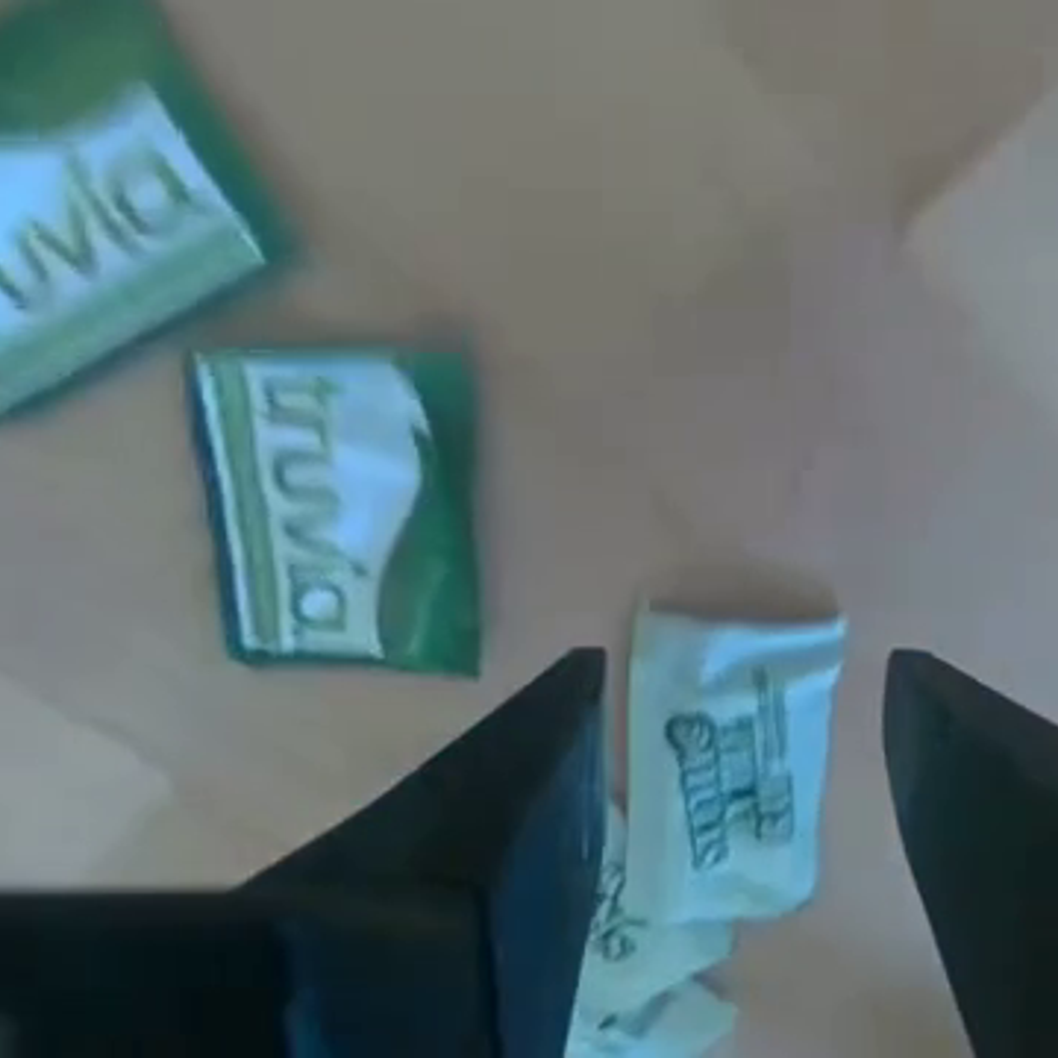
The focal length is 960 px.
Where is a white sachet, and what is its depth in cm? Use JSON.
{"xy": [730, 680], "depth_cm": 15.5}
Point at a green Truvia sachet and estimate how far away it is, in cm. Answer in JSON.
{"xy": [24, 192], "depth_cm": 11.7}
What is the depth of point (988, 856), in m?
0.07
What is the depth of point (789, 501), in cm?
14.3
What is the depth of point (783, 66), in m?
0.12
